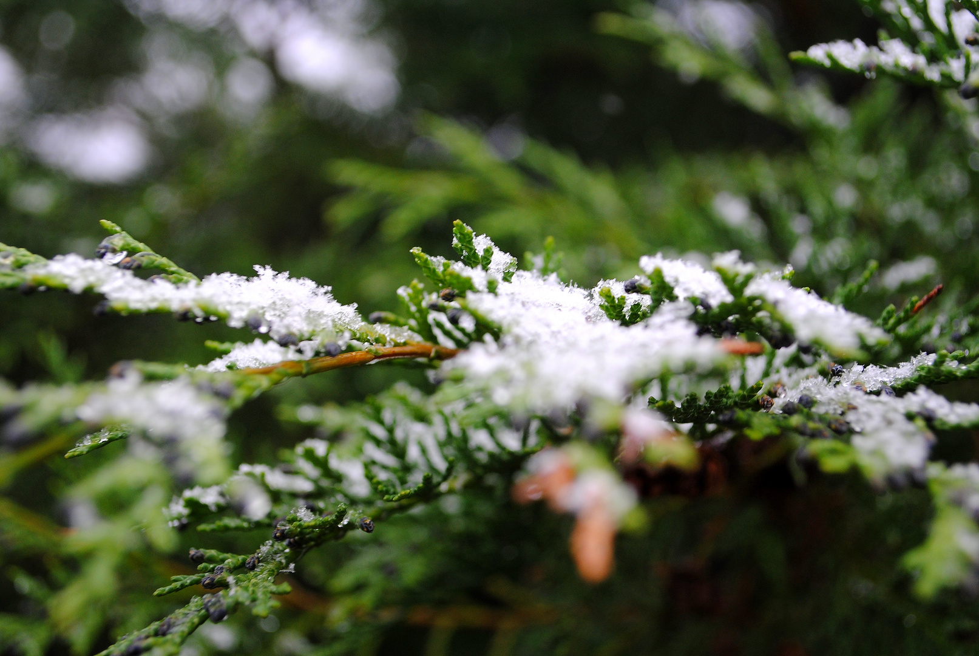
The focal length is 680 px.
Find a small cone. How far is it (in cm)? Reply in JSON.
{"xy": [593, 543], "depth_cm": 9.3}
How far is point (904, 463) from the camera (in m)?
0.12
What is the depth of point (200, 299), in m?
0.14
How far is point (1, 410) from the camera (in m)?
0.11
